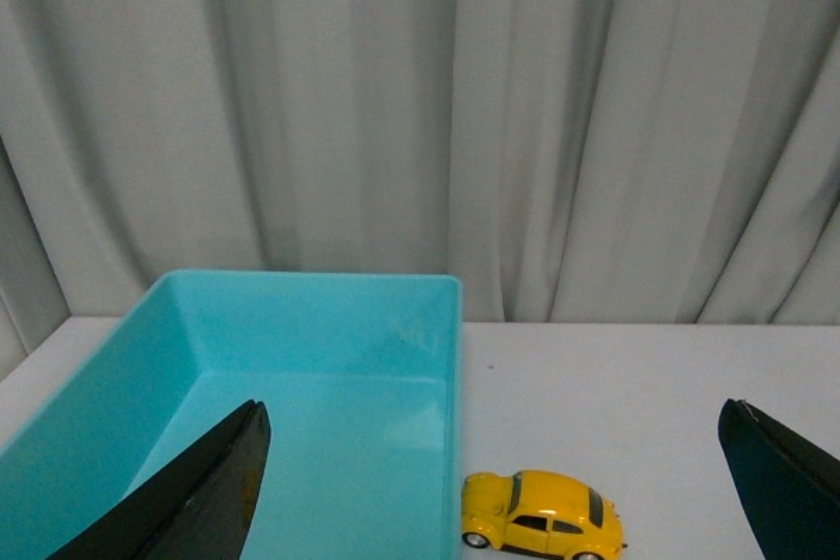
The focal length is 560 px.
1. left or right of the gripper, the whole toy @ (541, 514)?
Right
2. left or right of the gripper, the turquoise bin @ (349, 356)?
Left
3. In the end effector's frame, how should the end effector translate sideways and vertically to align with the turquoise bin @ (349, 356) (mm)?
82mm left, 224mm down
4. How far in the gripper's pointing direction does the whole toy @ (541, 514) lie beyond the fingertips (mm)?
Approximately 144mm
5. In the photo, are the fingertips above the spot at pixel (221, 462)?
Yes
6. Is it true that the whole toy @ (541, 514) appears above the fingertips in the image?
No
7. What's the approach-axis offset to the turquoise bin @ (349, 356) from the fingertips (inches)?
Approximately 12.2in
